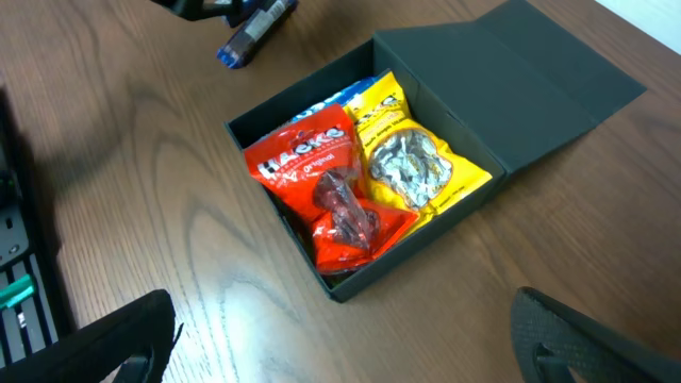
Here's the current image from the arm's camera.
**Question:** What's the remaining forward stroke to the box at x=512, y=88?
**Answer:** 32 cm

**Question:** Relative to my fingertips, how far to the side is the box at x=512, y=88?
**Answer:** 19 cm right

